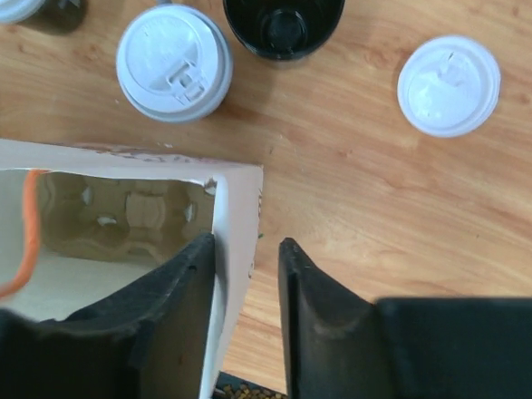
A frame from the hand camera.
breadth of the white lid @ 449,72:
9.1 centimeters
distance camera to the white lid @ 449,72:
37.0 centimeters
